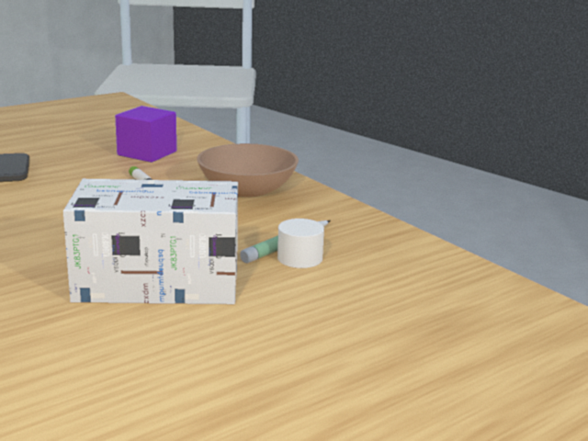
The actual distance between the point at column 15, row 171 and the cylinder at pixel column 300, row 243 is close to 35 cm.
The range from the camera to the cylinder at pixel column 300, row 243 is 66 cm.
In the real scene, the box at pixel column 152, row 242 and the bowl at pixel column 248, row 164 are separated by 30 cm, point to point.
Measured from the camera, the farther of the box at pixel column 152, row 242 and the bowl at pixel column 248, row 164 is the bowl.
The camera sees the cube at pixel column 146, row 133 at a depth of 89 cm.
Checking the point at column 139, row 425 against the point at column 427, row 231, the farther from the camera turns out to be the point at column 427, row 231.
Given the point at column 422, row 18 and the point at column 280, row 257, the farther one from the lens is the point at column 422, row 18.
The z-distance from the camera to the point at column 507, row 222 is 268 cm.
